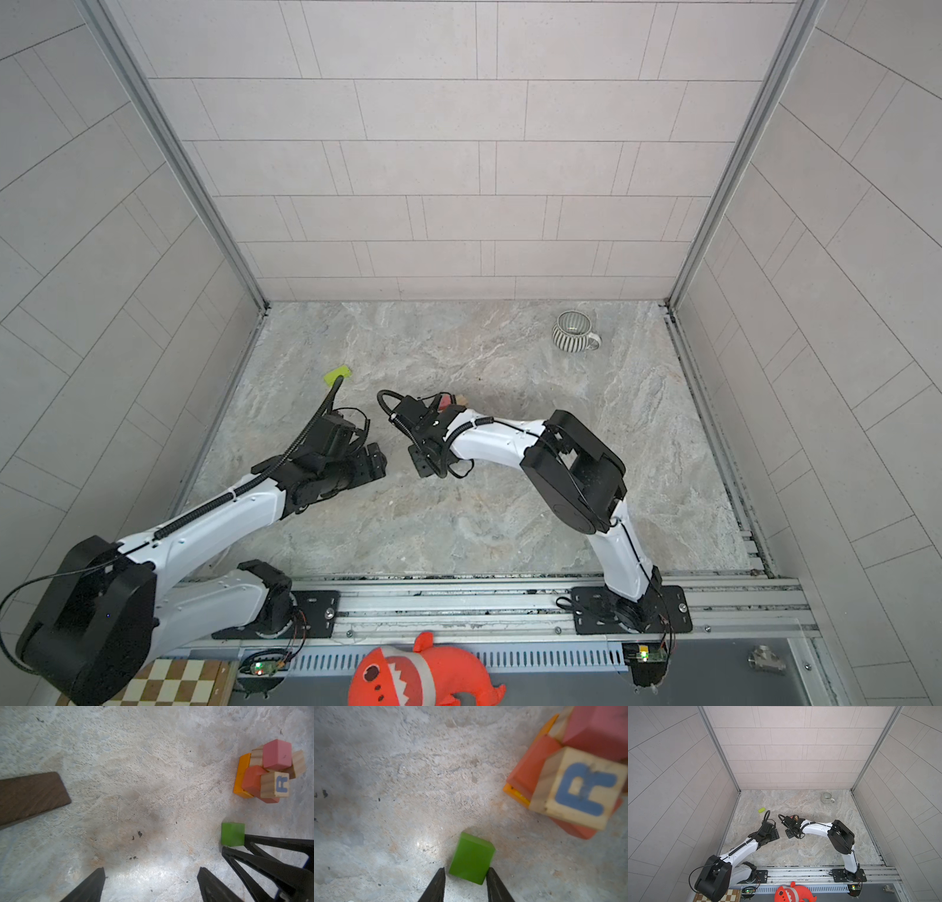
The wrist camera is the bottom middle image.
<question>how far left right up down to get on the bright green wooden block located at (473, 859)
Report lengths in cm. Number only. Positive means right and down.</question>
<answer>0.7, -1.7</answer>
